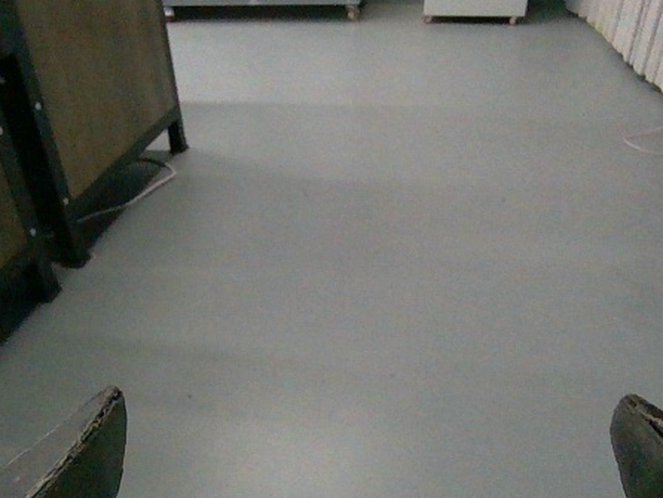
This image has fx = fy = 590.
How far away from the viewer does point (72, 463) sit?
Depth: 77 mm.
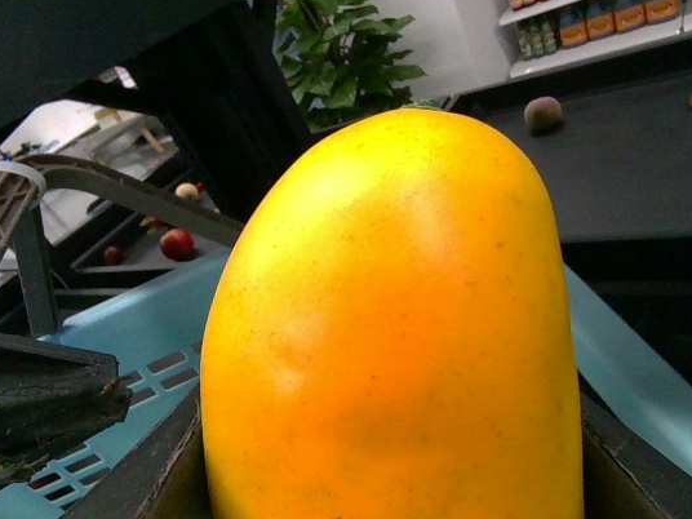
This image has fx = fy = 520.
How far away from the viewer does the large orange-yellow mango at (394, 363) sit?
Depth: 63 mm.
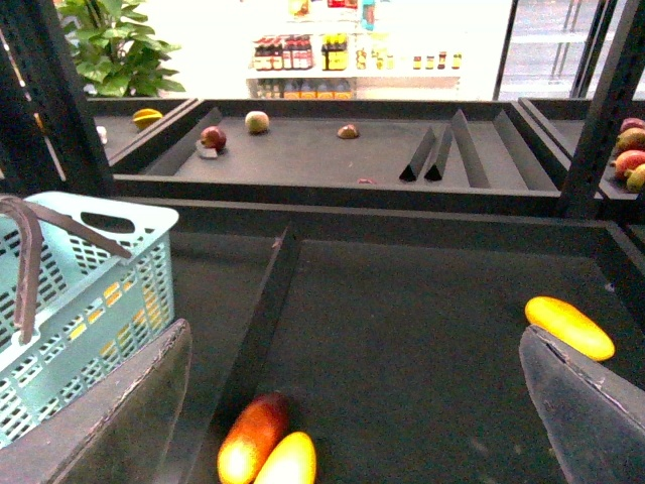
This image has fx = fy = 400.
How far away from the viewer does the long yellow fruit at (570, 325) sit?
Depth: 568 mm.
